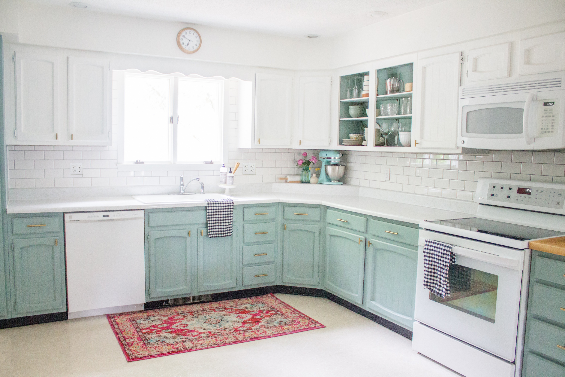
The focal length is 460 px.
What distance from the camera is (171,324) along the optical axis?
350 centimetres

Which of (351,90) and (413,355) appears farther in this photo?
(351,90)

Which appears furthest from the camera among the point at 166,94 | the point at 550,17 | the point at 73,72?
the point at 166,94

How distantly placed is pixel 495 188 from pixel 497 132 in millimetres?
466

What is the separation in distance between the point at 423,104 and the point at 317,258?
1632 millimetres

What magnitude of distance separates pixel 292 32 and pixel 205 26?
0.82 m

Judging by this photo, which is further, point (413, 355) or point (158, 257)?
point (158, 257)

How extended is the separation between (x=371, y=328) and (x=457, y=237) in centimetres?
115

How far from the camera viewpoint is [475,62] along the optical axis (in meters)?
3.11

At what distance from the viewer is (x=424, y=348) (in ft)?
9.96

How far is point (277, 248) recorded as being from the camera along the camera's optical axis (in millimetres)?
4254

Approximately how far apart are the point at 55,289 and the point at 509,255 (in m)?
3.14

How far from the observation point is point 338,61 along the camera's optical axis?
4379 millimetres

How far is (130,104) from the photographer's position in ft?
13.8

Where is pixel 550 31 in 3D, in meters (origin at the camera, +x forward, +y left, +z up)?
(2.70, -1.59, 0.93)

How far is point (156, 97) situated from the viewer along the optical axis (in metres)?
4.33

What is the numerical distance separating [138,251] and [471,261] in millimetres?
2482

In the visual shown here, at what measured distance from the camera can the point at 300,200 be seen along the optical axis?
4129 millimetres

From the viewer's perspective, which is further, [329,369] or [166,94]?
[166,94]

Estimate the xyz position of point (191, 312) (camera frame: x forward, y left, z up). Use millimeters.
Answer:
(3760, 751, -1022)

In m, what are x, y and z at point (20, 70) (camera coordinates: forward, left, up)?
(3.49, 2.00, 0.90)

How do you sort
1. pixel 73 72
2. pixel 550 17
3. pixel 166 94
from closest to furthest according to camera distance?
pixel 550 17, pixel 73 72, pixel 166 94

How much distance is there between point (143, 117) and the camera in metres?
4.28
